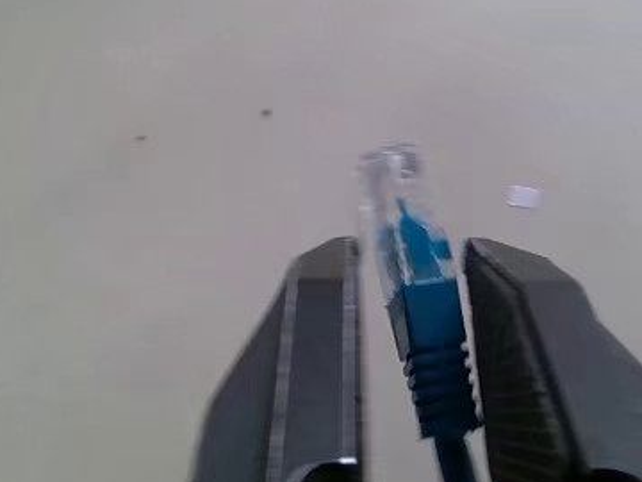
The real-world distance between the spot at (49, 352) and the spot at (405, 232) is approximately 3.1in.
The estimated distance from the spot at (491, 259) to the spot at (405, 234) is 0.6in.
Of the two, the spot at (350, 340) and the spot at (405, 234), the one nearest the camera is the spot at (350, 340).
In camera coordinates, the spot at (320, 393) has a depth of 2.6in.
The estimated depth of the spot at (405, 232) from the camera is 4.0in.
